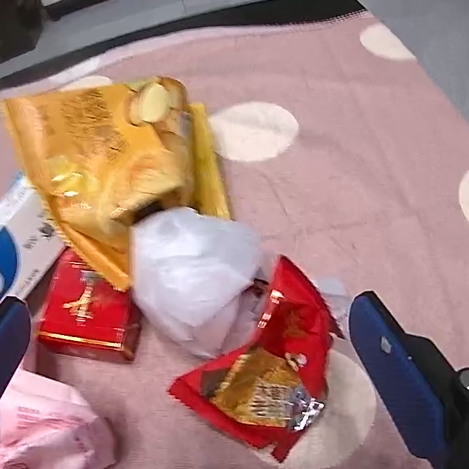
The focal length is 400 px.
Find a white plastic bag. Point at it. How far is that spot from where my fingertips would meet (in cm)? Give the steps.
Where the fingertips would meet: pixel (197, 296), depth ~ 12.9 cm
White plastic bag: pixel (193, 265), depth ~ 17.1 cm
Forward = object depth - fingertip depth = 17.1 - 12.9 = 4.2 cm
Right of the fingertips ~ -0.1 cm
Down from the fingertips ~ -0.2 cm
Distance = sqrt(forward**2 + right**2 + down**2) = sqrt(4.2**2 + (-0.1)**2 + (-0.2)**2) = 4.2 cm
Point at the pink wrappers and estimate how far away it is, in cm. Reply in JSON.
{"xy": [31, 453], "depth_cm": 14.0}
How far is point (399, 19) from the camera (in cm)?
111.1
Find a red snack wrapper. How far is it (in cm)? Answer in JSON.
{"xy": [264, 375], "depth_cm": 16.2}
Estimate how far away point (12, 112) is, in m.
0.216
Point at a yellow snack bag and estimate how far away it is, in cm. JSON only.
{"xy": [109, 155], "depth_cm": 22.1}
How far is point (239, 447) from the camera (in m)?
0.168
